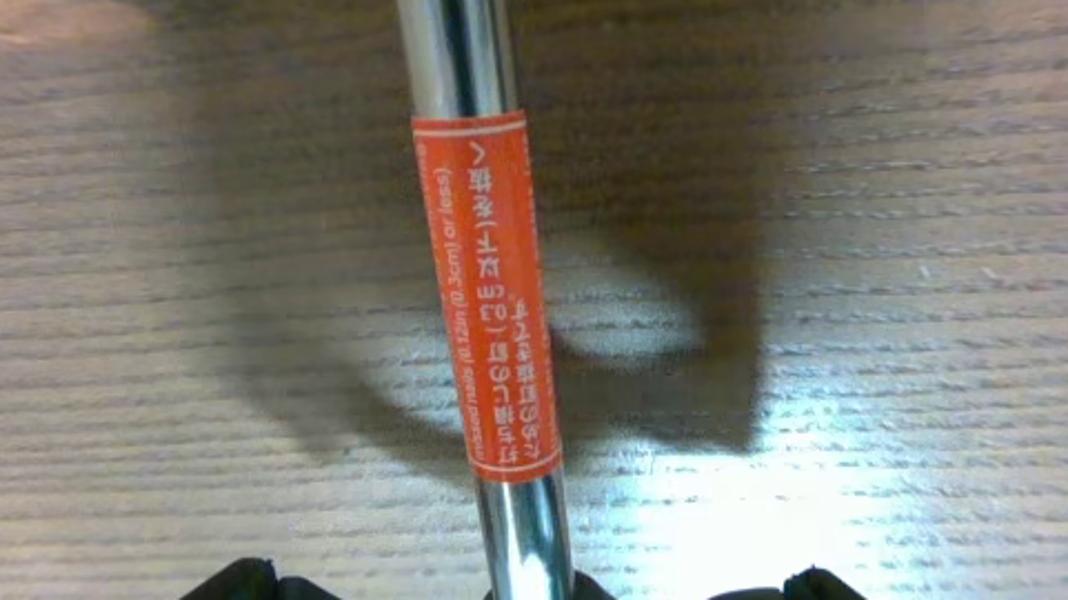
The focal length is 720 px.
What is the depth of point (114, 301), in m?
0.105
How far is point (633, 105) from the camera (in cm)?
8.9
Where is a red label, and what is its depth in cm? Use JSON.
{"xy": [474, 150], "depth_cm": 6.7}
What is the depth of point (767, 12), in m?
0.084
